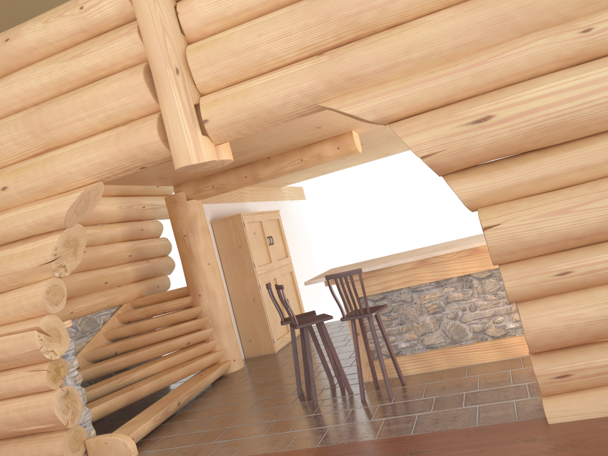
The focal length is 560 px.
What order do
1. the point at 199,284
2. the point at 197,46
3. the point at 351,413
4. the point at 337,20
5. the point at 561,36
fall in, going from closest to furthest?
the point at 561,36, the point at 337,20, the point at 197,46, the point at 351,413, the point at 199,284

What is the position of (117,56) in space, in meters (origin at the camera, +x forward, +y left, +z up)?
(5.14, 1.72, 1.59)

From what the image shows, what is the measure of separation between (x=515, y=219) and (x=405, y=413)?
80.4 inches

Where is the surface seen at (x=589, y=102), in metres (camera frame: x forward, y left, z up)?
(3.82, -1.97, 0.87)

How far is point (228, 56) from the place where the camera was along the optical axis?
4.72 m

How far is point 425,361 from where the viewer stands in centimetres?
602

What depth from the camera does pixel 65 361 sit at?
581 centimetres

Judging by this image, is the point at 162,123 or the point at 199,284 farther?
the point at 199,284

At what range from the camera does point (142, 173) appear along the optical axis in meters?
7.08

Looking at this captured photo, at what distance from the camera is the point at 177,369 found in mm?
7691

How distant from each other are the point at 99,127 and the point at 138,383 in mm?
3576

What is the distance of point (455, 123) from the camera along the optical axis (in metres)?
4.12

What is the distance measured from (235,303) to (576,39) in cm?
685

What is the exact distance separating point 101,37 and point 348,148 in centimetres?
371

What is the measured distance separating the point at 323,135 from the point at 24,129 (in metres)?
3.72

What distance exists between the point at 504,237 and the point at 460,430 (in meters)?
1.53

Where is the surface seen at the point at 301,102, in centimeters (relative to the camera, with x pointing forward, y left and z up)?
(459, 2, 104)

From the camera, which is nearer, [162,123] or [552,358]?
[552,358]

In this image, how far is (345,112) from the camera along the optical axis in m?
4.45

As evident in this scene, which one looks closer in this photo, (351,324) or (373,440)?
(373,440)

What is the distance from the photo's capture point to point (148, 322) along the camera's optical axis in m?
8.43

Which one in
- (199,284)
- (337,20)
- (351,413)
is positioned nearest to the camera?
(337,20)

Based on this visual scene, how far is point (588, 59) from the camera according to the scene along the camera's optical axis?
4.00 metres
